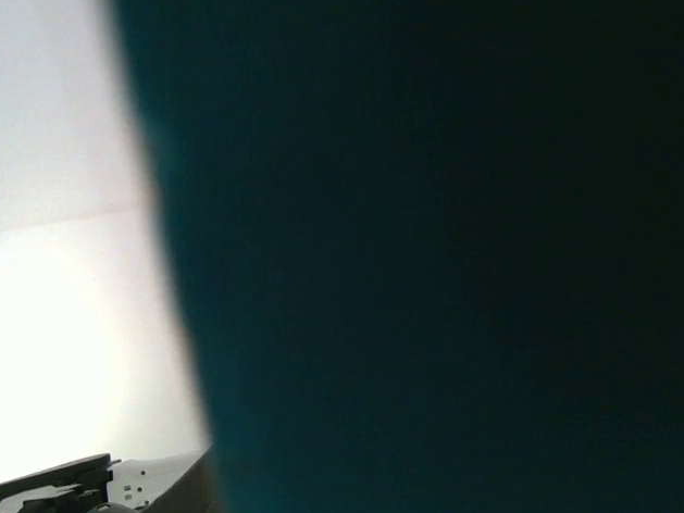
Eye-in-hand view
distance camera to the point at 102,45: 75 cm
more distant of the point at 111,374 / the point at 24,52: the point at 111,374
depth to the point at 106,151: 79 cm
